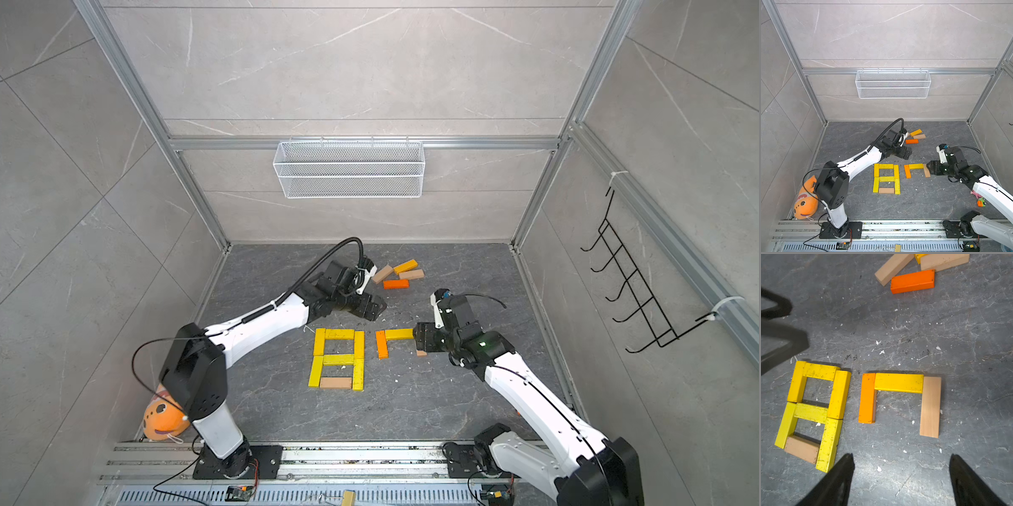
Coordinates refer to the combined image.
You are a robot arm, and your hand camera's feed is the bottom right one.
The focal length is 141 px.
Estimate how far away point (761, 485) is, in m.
0.32
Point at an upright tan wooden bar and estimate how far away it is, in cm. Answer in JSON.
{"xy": [929, 406], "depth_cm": 22.8}
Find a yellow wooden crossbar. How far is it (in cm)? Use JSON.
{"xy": [899, 382], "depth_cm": 25.2}
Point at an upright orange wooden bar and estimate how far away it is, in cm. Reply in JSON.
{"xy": [867, 397], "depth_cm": 26.5}
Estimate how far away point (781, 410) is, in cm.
34.2
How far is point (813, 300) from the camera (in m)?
0.38
